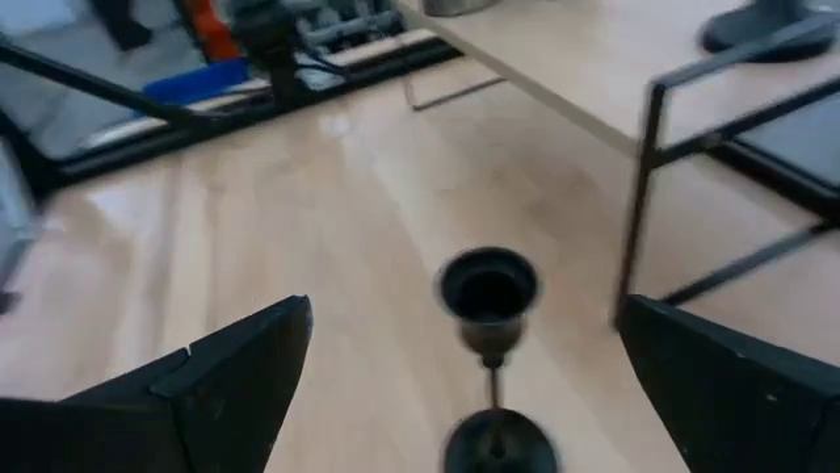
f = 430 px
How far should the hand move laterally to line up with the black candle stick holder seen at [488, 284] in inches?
Right: 0.4 inches.

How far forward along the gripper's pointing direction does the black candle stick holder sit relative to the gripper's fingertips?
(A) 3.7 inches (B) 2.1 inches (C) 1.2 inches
C

